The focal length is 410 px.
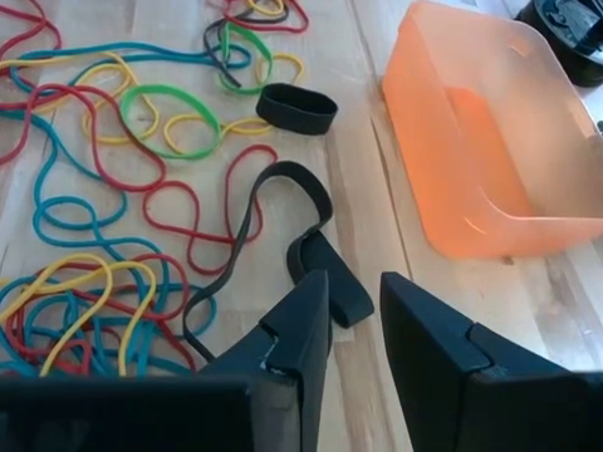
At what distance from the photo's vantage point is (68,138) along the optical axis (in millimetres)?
238

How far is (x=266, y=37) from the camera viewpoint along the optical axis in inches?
12.88

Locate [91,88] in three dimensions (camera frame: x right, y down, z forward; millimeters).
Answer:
(-128, -84, 255)

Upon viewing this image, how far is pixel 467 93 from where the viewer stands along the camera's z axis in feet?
1.185

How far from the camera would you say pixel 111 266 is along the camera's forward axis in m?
0.198

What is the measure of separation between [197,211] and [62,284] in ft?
0.249

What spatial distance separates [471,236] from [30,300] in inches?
8.90

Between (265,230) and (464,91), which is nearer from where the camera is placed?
(265,230)

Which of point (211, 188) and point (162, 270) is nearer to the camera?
point (162, 270)

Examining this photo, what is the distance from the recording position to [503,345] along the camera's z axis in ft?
0.218

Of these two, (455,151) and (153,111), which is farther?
(153,111)

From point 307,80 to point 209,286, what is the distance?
0.183 m

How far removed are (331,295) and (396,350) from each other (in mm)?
123

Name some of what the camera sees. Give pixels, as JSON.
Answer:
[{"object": "thin black rubber band", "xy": [248, 219]}]

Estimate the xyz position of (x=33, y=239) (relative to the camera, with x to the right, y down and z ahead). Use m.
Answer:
(-0.131, 0.006, 0.207)

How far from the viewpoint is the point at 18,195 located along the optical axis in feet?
0.707

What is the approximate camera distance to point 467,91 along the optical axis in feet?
1.189

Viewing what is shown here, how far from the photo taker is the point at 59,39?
0.270 metres
